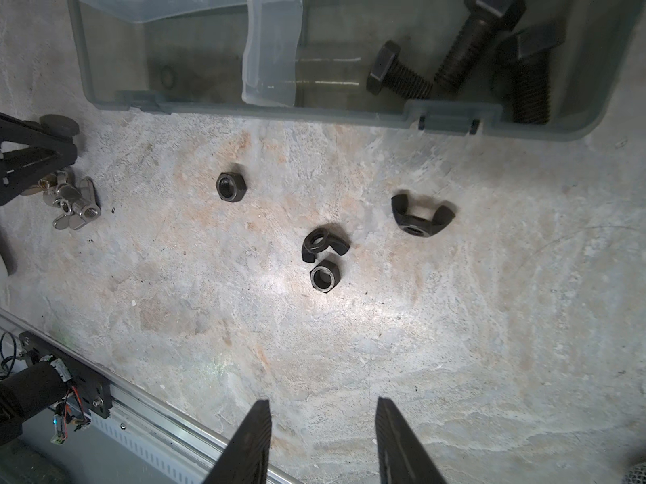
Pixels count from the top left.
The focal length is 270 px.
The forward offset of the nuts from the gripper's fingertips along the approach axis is 117 millimeters.
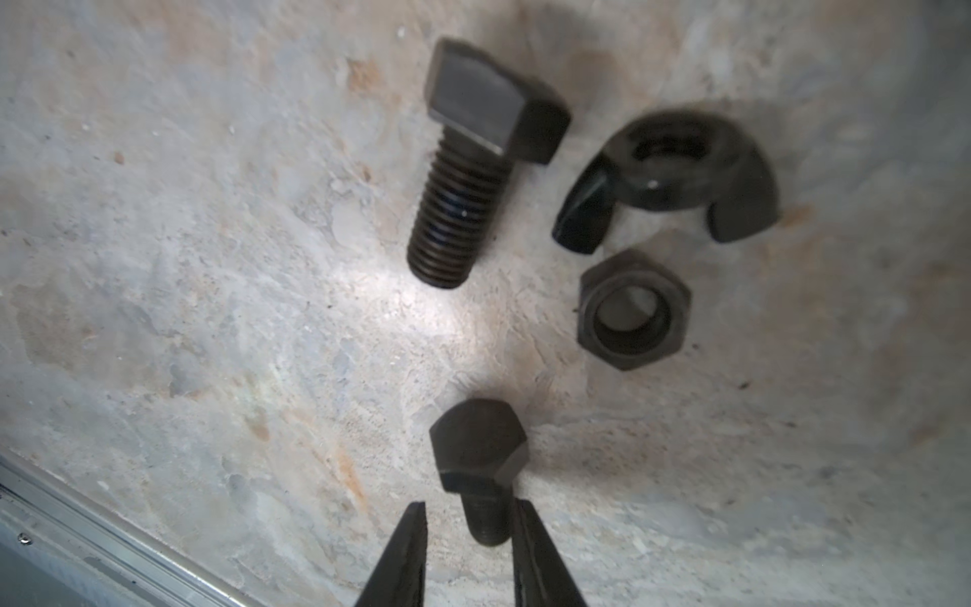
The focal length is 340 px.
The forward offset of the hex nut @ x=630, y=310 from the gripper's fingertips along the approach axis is 8 millimeters.
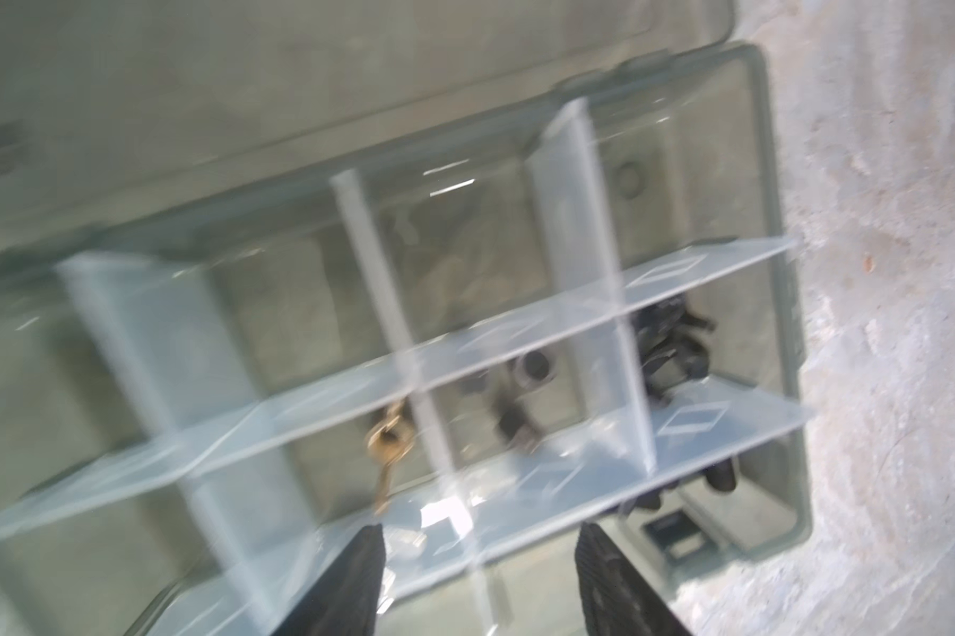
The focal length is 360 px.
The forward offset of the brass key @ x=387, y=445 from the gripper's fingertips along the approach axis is 64 millimeters.
